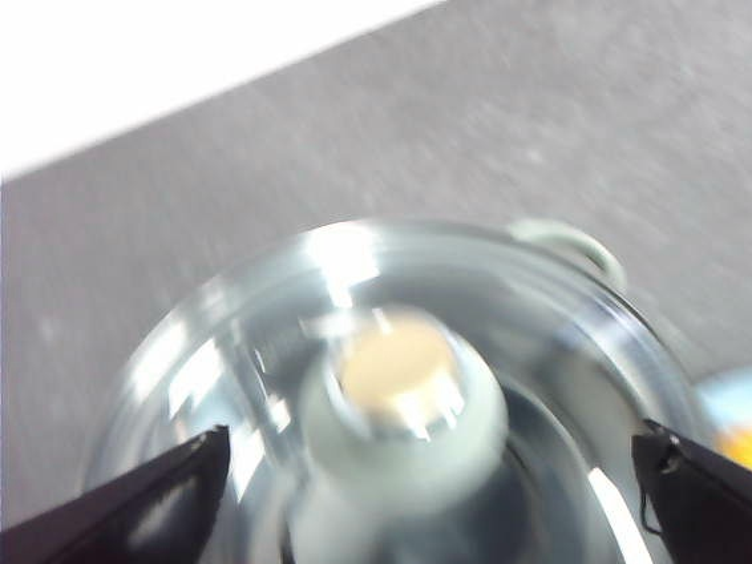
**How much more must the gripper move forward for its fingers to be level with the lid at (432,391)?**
roughly 5.6 centimeters

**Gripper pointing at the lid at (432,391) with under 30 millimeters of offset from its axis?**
yes

